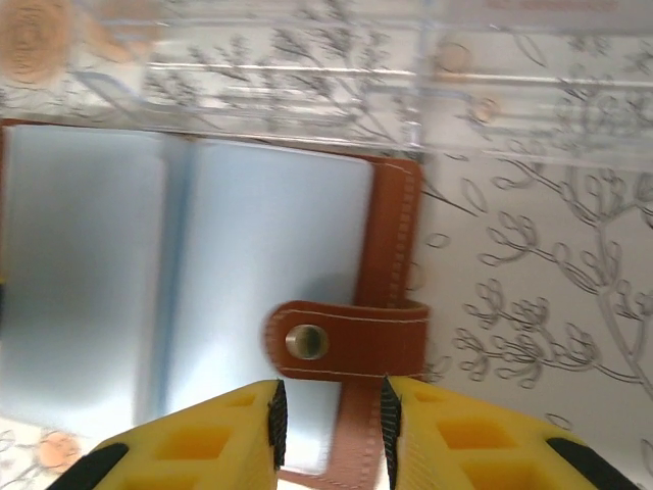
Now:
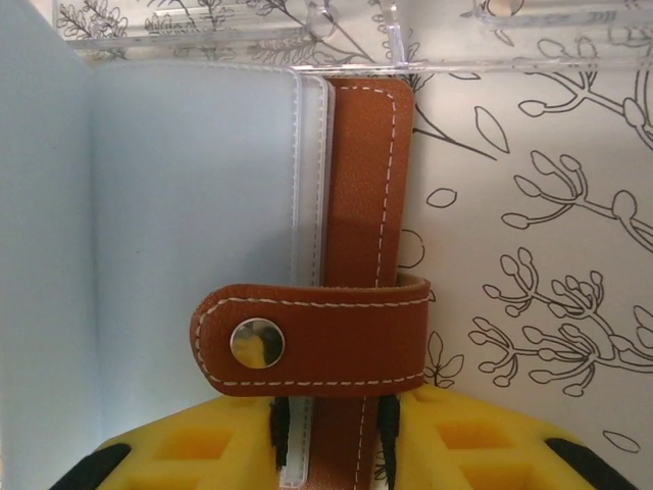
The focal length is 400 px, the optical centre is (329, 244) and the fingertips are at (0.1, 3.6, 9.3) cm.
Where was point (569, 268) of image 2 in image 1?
[524, 295]
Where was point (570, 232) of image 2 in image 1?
[525, 269]
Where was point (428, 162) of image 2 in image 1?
[429, 215]
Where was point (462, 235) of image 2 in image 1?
[452, 268]
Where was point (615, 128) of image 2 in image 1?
[555, 201]
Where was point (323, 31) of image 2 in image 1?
[358, 116]
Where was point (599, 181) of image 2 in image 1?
[544, 235]
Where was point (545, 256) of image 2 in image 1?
[508, 286]
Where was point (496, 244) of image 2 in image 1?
[475, 276]
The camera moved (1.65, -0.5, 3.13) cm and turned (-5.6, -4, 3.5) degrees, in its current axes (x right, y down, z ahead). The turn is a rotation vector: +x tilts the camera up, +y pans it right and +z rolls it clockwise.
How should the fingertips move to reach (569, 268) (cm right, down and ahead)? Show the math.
Match in image 1: (524, 295)
Lens distortion: small
Corrected for the turn = (524, 295) rotated by (5.6, 4, -3.5) degrees = (560, 244)
Parallax in y = 244 - 268 = -24 px
Pixels from centre = 244 - 244 = 0 px
Depth = (focal length * move down - pixels from centre * move ahead) / parallax = (400 * (-0.5) - 0 * 3.13) / (-24) = (-200 - 0) / (-24) = -200 / (-24) = 8.3 cm
Right of the camera = (x - centre x) * depth / focal length = (569 - 329) * 8.3 / 400 = 5.0 cm
Down from the camera = (y - centre y) * depth / focal length = (268 - 244) * 8.3 / 400 = 0.5 cm
From the fingertips = (right, down, depth) - fingertips = (5.0, 0.5, 8.3) - (0.1, 3.6, 9.3) = (4.9, -3.1, -1.0) cm
Would the fingertips close on that exact spot? no
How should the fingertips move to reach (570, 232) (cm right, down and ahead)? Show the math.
Match in image 1: (525, 269)
Lens distortion: small
Corrected for the turn = (525, 269) rotated by (5.6, 4, -3.5) degrees = (561, 217)
Parallax in y = 217 - 232 = -15 px
Pixels from centre = 217 - 244 = -27 px
Depth = (focal length * move down - pixels from centre * move ahead) / parallax = (400 * (-0.5) - (-27) * 3.13) / (-15) = (-200 - (-84.51)) / (-15) = -115.49 / (-15) = 7.7 cm
Right of the camera = (x - centre x) * depth / focal length = (570 - 329) * 7.7 / 400 = 4.6 cm
Down from the camera = (y - centre y) * depth / focal length = (232 - 244) * 7.7 / 400 = -0.2 cm
From the fingertips = (right, down, depth) - fingertips = (4.6, -0.2, 7.7) - (0.1, 3.6, 9.3) = (4.5, -3.8, -1.6) cm
Would the fingertips close on that exact spot? no
